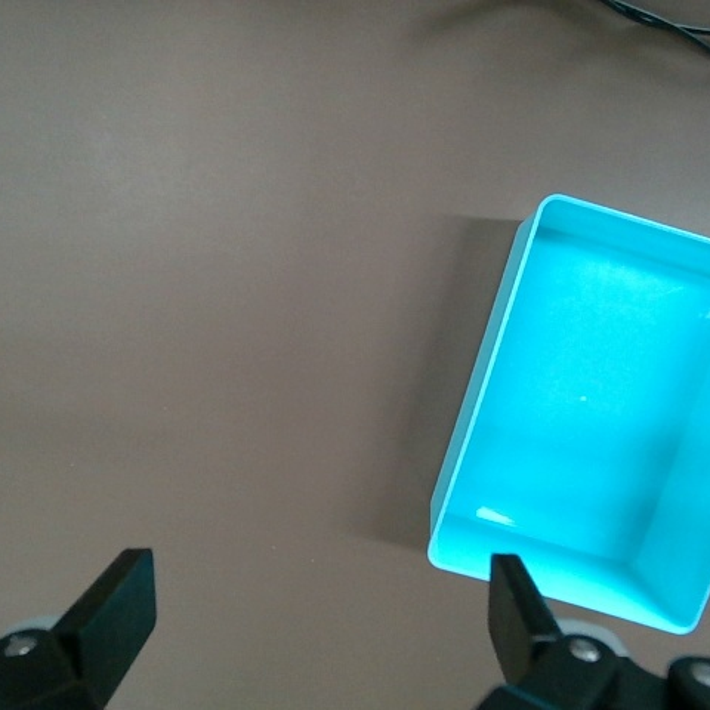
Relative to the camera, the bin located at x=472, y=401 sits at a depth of fifty centimetres.
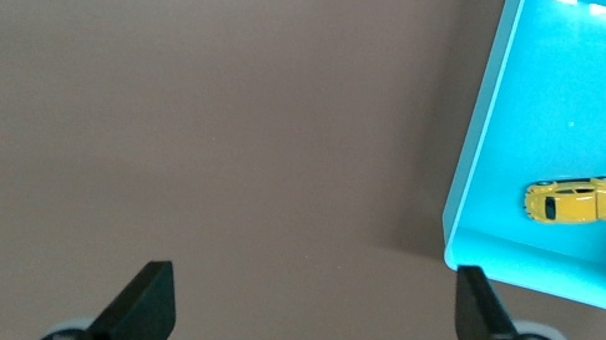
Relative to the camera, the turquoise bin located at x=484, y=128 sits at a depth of forty-six centimetres.
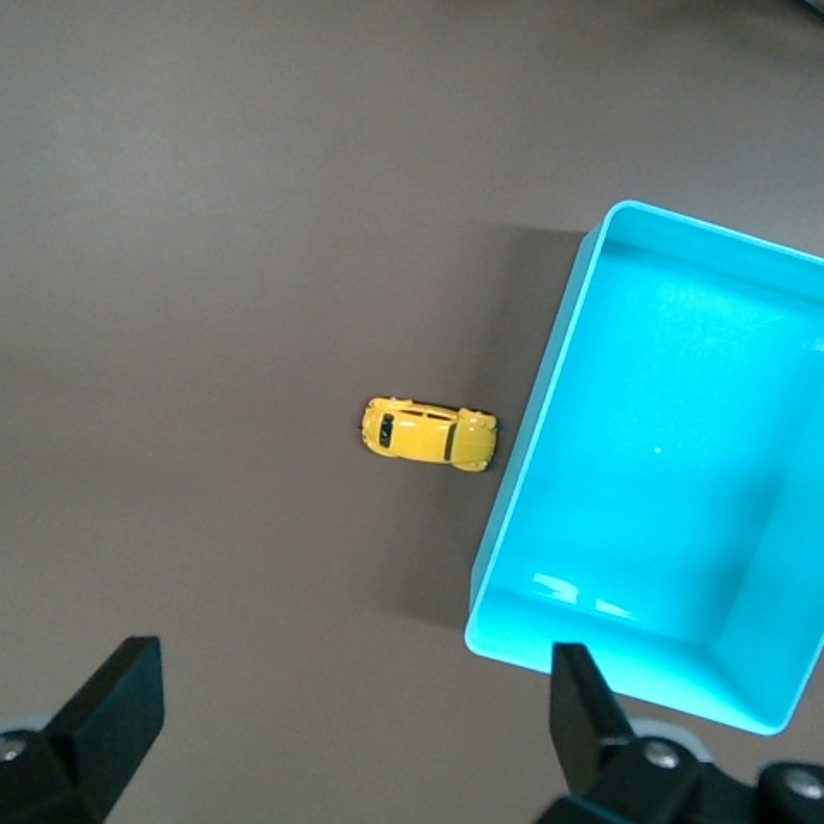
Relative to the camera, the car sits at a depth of fifty-one centimetres.
